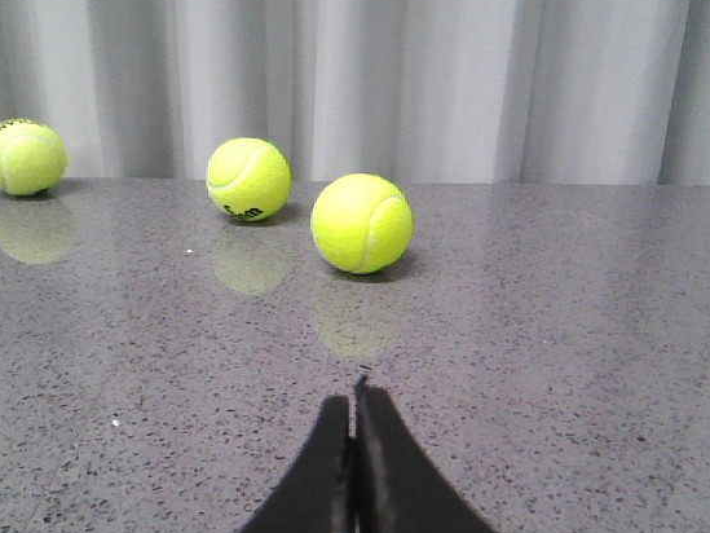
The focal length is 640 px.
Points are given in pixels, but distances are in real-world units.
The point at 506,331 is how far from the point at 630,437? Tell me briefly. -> Close to 0.099 m.
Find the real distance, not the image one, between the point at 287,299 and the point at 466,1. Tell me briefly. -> Just about 0.368 m.
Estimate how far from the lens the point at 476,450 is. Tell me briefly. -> Somewhere near 0.268 m.
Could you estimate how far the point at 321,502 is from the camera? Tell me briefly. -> 0.078 m, roughly.
